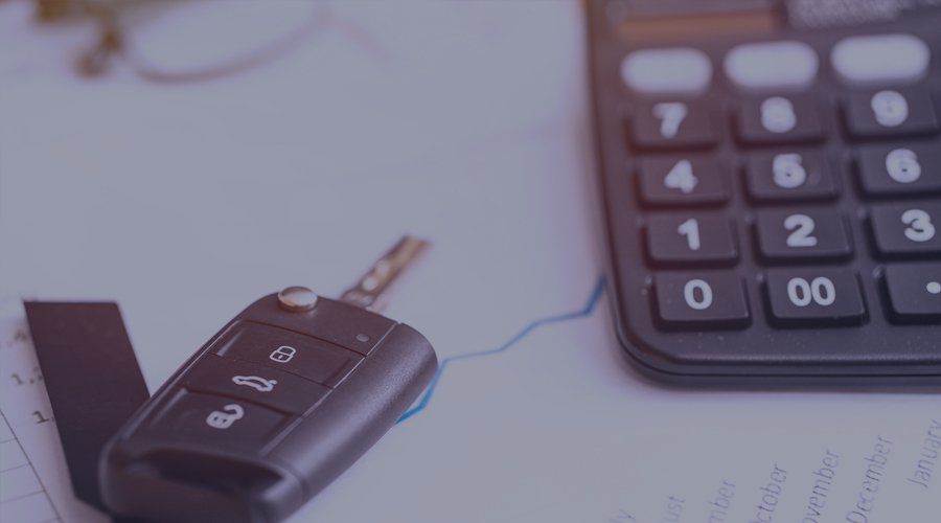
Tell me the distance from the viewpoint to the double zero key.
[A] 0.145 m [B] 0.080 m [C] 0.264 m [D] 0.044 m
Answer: C
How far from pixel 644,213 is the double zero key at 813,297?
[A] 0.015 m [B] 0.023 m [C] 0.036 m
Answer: C
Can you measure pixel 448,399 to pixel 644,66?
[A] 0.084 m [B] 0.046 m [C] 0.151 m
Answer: A
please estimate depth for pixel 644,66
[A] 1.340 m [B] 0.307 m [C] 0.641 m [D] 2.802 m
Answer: B
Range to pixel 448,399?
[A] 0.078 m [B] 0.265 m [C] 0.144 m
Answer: B
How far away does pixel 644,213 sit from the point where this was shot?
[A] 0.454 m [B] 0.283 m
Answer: B
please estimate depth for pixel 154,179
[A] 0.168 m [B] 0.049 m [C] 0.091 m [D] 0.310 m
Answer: D
